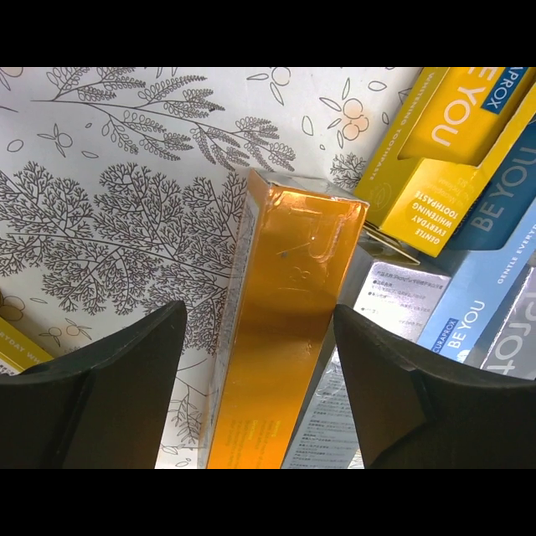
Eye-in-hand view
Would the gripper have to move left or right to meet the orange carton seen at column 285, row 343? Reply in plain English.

Compared with the jaws, the orange carton seen at column 285, row 343 is off to the right.

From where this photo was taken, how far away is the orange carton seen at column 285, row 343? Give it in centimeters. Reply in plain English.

Judging by eye, the orange carton seen at column 285, row 343 is 14.1 centimeters from the camera.

